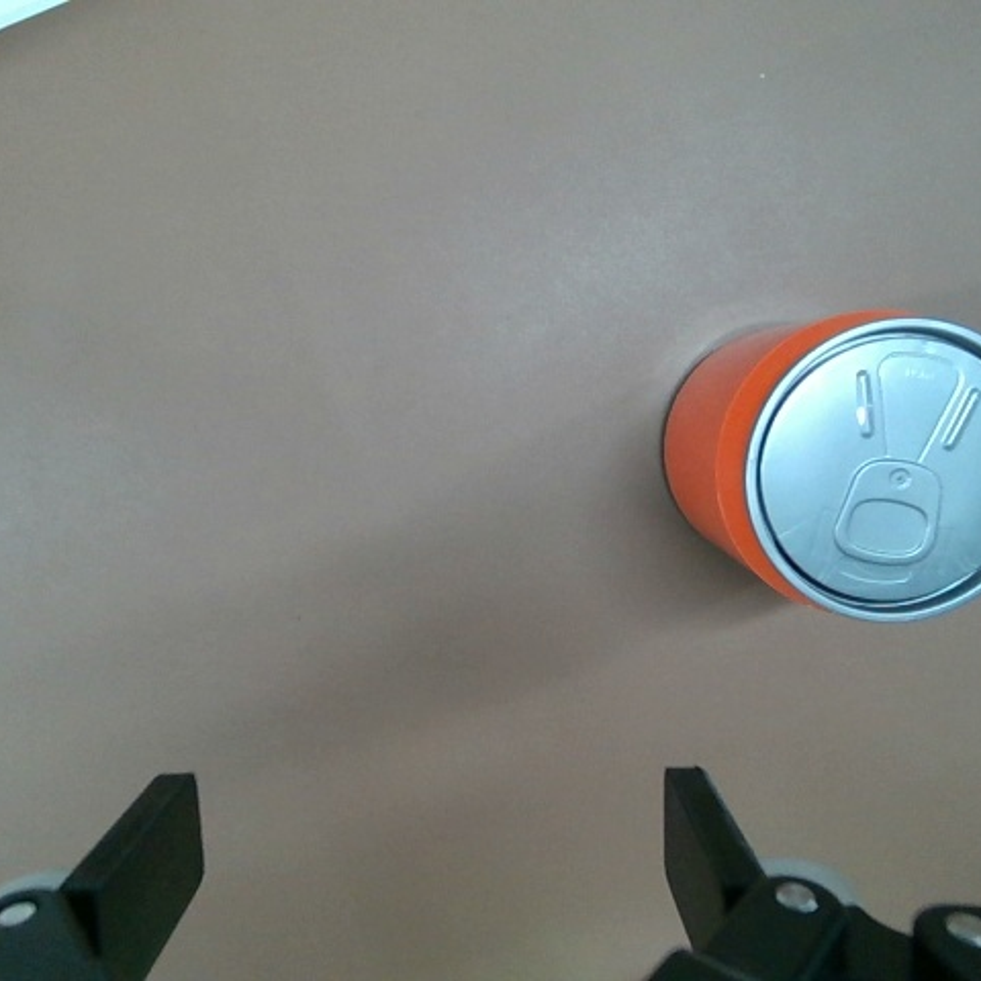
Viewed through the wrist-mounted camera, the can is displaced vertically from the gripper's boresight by 50 millimeters up.
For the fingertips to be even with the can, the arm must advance 266 millimeters.
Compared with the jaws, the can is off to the right.
